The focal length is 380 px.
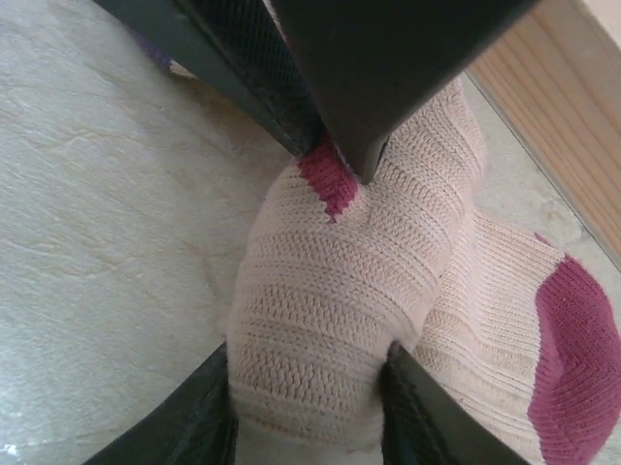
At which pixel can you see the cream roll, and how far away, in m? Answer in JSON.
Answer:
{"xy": [340, 310], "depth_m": 0.071}

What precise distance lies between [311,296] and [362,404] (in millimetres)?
22

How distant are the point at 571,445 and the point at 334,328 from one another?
9.4 cm

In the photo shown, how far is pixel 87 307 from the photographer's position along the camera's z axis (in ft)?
0.30

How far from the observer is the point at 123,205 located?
103 millimetres

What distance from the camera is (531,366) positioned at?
118 mm

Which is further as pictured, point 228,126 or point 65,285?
point 228,126

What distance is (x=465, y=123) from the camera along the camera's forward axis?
0.10 m

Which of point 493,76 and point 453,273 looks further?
point 493,76

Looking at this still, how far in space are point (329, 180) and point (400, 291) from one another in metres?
0.03

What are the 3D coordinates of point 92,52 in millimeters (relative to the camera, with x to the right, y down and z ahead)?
(-65, -53, 114)

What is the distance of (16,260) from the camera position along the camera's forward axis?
0.09 m

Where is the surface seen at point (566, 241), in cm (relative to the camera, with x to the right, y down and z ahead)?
(11.4, 0.5, 16.8)

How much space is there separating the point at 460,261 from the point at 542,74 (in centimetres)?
10.0

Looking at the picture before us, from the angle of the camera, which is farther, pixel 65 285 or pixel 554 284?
pixel 554 284

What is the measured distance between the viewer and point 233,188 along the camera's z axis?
0.12 m

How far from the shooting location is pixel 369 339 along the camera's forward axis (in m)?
0.07

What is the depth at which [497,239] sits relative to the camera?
13.4 cm
